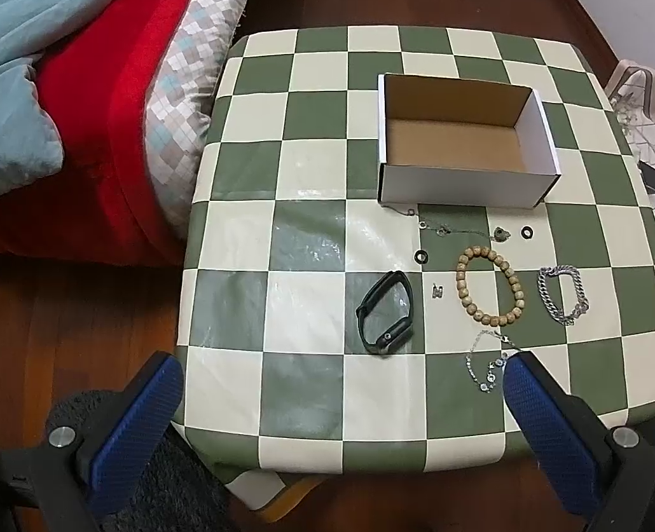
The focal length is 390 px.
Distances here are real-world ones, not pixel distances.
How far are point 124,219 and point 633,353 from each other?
67.9cm

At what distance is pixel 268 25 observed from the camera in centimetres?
112.0

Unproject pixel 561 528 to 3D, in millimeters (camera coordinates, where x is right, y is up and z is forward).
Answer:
(503, -594, 599)

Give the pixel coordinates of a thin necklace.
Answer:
(445, 230)

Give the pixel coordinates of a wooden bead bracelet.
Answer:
(490, 286)

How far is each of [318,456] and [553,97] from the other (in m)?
0.517

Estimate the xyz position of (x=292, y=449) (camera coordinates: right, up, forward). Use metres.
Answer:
(-0.032, -0.163, 0.319)

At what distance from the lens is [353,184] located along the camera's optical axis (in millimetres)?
402

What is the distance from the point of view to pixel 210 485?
31.3cm

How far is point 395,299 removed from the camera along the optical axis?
359 millimetres

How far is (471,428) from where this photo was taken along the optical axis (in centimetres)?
31.3

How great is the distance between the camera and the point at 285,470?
320mm

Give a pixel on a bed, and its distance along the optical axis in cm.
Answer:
[39, 62], 45.0 cm

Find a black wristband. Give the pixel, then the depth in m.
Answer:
(387,312), 0.355 m

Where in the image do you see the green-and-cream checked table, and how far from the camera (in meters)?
(273,164), 0.417 meters

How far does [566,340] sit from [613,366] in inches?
2.64

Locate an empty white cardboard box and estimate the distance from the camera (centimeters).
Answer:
[465, 184], 35.1 centimeters

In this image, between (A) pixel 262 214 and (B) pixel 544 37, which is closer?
(A) pixel 262 214

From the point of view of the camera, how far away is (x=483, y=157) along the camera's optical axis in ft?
1.310

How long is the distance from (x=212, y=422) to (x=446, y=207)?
0.313 metres

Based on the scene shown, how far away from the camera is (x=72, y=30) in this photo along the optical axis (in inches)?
18.25

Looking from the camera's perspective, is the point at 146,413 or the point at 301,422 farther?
the point at 301,422

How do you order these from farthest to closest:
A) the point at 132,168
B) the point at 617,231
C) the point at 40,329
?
the point at 40,329 → the point at 132,168 → the point at 617,231
